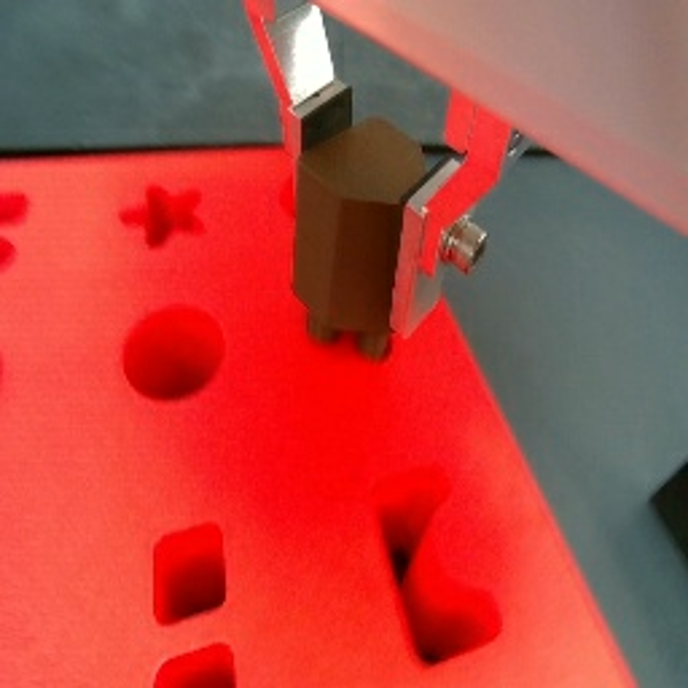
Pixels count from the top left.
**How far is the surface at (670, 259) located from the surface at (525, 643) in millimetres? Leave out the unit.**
305

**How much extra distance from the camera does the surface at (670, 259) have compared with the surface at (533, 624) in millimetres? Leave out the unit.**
199

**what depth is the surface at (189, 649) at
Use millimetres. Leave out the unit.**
101

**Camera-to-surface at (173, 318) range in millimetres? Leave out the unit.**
163

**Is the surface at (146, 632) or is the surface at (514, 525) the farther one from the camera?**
surface at (514, 525)

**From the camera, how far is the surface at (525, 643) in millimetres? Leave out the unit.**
111

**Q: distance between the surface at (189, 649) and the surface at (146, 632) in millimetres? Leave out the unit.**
11

